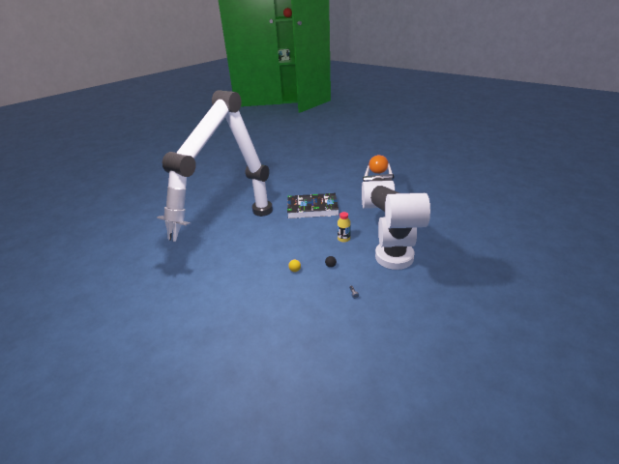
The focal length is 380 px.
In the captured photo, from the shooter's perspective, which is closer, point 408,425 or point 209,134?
point 408,425

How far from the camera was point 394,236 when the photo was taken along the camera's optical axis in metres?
1.224

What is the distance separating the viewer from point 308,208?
160.2 cm

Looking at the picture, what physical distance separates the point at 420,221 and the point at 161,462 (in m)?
0.867

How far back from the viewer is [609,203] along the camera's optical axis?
1.572 metres

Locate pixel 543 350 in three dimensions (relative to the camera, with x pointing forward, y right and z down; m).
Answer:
(0.996, 0.617, 0.313)

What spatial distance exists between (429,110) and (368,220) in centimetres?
154.3

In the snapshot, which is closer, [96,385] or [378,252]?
[96,385]

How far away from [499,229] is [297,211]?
0.799 m

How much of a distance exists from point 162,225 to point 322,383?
101.0 centimetres

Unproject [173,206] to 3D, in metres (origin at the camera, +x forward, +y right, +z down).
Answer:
(1.163, -0.419, -0.079)

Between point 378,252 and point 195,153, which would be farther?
point 378,252

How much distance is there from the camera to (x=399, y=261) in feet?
4.173

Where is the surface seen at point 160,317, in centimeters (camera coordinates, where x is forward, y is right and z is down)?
(116.0, -46.0, 26.3)

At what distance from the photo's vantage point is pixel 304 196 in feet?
5.534

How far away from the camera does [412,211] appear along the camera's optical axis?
1066mm

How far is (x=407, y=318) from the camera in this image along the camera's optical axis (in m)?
1.109

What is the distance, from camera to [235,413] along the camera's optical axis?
893 mm

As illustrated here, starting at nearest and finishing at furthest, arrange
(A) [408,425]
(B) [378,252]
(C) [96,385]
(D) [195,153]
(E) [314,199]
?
(A) [408,425]
(C) [96,385]
(D) [195,153]
(B) [378,252]
(E) [314,199]

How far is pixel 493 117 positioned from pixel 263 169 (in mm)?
1806

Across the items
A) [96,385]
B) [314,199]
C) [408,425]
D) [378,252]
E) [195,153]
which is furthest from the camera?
[314,199]

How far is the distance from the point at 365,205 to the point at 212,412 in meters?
0.848

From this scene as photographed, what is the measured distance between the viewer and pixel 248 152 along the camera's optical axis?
4.700 ft
